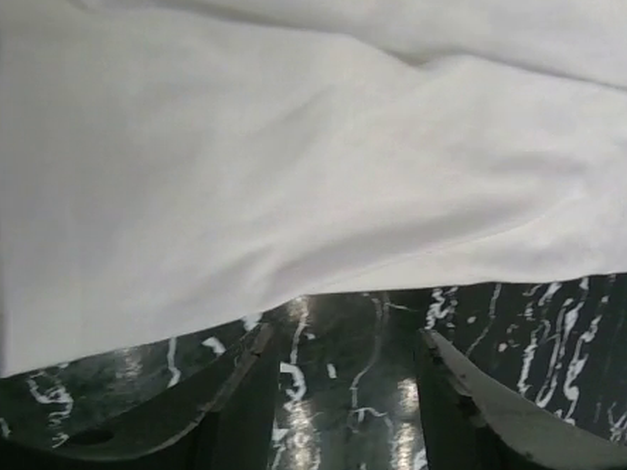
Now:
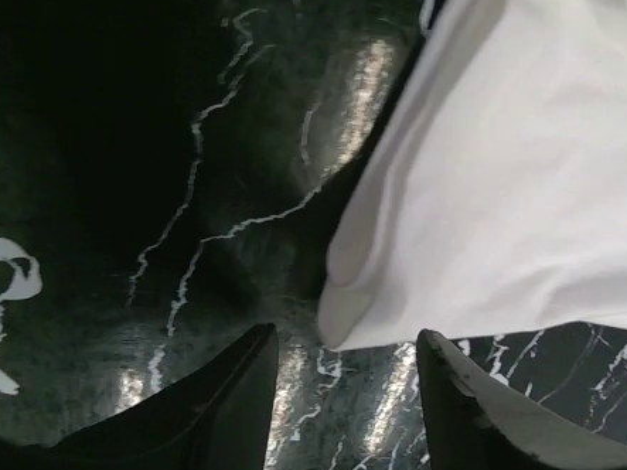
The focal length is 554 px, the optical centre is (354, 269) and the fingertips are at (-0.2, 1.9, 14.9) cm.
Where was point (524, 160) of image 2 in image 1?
[148, 161]
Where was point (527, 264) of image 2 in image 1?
[224, 252]
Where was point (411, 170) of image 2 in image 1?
out of view
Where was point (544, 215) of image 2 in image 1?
[211, 204]
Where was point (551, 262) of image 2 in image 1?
[256, 244]
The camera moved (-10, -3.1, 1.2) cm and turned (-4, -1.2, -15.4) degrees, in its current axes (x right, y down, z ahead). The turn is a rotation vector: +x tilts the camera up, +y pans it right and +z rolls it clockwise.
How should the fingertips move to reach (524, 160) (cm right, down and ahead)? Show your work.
Match in image 1: (148, 161)
Lens distortion: small
Without the rotation = (148, 161) rotated by (4, 1.2, 15.4) degrees = (199, 71)
Shift in x = 199 - 524 = -325 px
Pixels from centre = 199 - 354 = -155 px
Depth = (focal length * move right - pixels from centre * move ahead) / shift = (554 * (-10) - (-155) * 1.2) / (-325) = (-5540 - (-186)) / (-325) = -5354 / (-325) = 16.5 cm
Right of the camera = (x - centre x) * depth / focal length = (524 - 354) * 16.5 / 554 = 5.1 cm
Down from the camera = (y - centre y) * depth / focal length = (160 - 269) * 16.5 / 554 = -3.2 cm
From the fingertips = (right, down, depth) - fingertips = (5.1, -3.2, 16.5) - (-0.2, 1.9, 14.9) = (5.3, -5.1, 1.6) cm
If I closed now, would that point be between the fingertips? no
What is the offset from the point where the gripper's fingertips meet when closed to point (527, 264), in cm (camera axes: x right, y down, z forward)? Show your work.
Match in image 1: (224, 252)
Lens distortion: small
Without the rotation = (224, 252) rotated by (4, 1.2, 15.4) degrees = (250, 181)
Shift in x = 250 - 527 = -277 px
Pixels from centre = 250 - 354 = -104 px
Depth = (focal length * move right - pixels from centre * move ahead) / shift = (554 * (-10) - (-104) * 1.2) / (-277) = (-5540 - (-124.8)) / (-277) = -5415.2 / (-277) = 19.5 cm
Right of the camera = (x - centre x) * depth / focal length = (527 - 354) * 19.5 / 554 = 6.1 cm
Down from the camera = (y - centre y) * depth / focal length = (264 - 269) * 19.5 / 554 = -0.2 cm
From the fingertips = (right, down, depth) - fingertips = (6.1, -0.2, 19.5) - (-0.2, 1.9, 14.9) = (6.3, -2.1, 4.6) cm
If I closed now, would that point be between the fingertips? no
